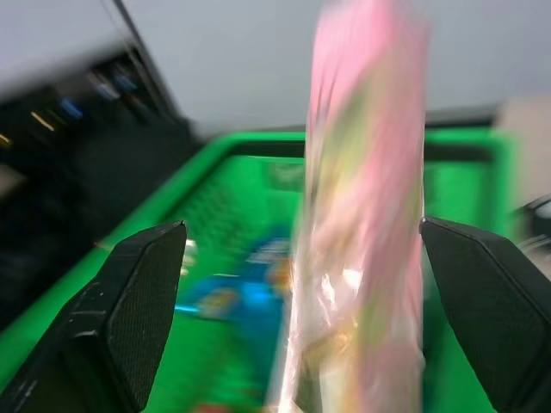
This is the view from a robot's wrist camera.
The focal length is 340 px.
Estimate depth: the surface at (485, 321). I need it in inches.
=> Roughly 2.9 inches
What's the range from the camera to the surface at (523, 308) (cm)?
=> Roughly 6.3 centimeters
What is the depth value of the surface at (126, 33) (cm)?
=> Roughly 74.0 centimeters
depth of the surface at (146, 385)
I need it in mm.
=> Roughly 73 millimeters
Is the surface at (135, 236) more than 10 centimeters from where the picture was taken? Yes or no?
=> No
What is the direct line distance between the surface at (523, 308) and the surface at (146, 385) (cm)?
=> Roughly 7.8 centimeters
